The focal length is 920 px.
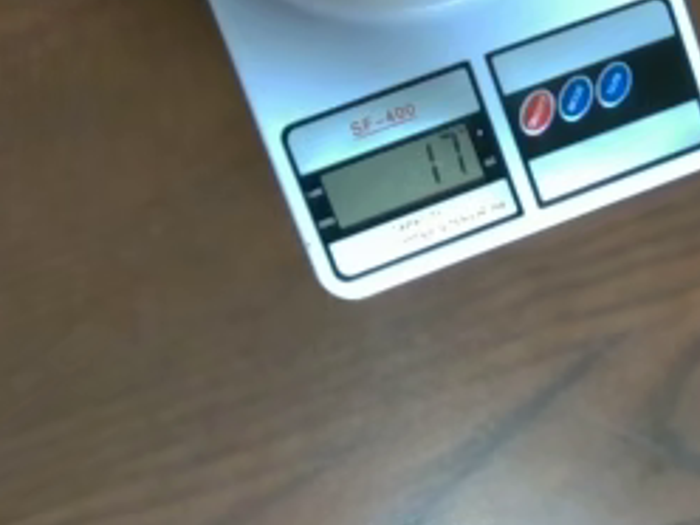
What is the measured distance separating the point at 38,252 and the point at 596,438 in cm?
20.6

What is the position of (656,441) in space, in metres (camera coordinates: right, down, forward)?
(0.111, 0.065, 0.318)

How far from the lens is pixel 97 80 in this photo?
33.9 cm

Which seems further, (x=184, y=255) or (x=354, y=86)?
(x=184, y=255)

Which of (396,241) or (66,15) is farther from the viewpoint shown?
(66,15)

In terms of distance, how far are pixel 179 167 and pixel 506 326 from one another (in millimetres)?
127

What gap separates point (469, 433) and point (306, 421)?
58mm

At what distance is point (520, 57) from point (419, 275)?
0.083 meters

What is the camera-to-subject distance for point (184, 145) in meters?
0.335

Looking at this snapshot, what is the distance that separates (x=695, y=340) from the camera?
0.320 metres

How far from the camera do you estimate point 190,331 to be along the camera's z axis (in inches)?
13.03

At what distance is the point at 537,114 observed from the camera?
310mm

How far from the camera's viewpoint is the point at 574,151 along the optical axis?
0.310 meters

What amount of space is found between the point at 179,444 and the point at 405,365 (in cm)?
8.2

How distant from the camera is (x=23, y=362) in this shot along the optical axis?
33.4 cm

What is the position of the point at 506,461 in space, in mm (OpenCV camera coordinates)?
(56, 71, 321)

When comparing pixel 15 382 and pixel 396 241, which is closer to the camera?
pixel 396 241

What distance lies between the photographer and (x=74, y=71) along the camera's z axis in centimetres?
33.9

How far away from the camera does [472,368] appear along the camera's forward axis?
324mm

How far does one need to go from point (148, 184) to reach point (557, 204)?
14.2 cm

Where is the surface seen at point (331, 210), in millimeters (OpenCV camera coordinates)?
(-5, -17, 312)
